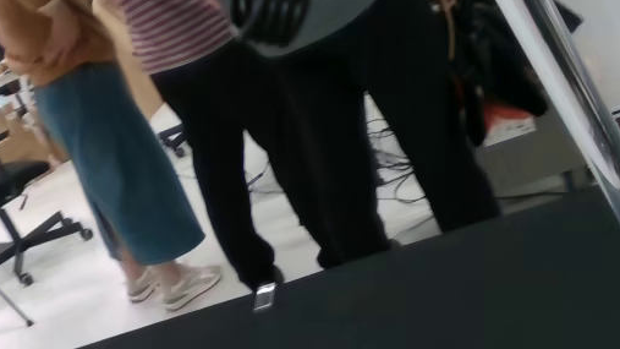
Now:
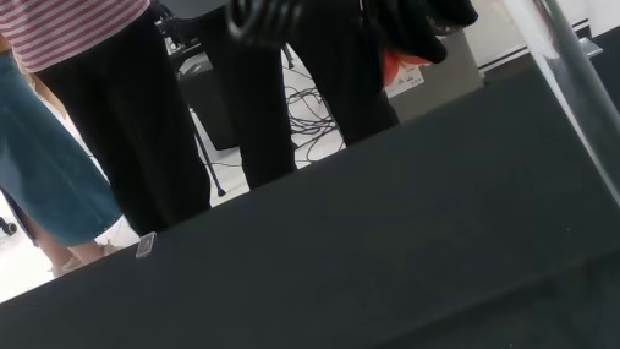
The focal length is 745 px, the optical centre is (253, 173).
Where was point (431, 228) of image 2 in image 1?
[617, 334]
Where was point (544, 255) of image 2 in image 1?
out of view
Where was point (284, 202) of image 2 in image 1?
[423, 271]
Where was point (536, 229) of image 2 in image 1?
out of view
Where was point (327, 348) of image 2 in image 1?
out of view
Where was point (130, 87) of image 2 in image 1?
[232, 113]
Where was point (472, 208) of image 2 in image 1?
out of view
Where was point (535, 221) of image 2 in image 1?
out of view
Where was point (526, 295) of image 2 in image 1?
out of view
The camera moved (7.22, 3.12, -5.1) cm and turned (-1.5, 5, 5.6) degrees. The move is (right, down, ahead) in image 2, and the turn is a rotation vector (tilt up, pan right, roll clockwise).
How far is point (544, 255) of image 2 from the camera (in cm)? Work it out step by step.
Match in image 1: out of view, so can't triangulate
Depth ~ 50.5 cm
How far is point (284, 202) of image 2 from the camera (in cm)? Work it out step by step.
Match in image 1: (423, 271)
Lens distortion: small
With the camera's turn undone = (423, 271) rotated by (1.5, -5, -5.6) degrees = (363, 236)
Shift in x = 363 - 284 = 79 px
Pixels from centre = 363 - 253 = 110 px
Depth = (focal length * move right - pixels from centre * move ahead) / shift = (745 * 7.22 - 110 * (-5.1)) / 79 = (5378.9 - (-561)) / 79 = 5939.9 / 79 = 75.2 cm
